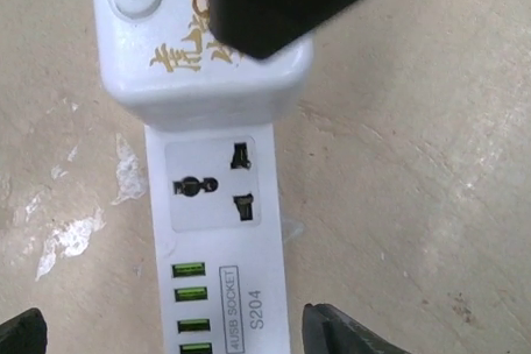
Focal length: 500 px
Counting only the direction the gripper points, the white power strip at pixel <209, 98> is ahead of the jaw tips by 1.3 in.
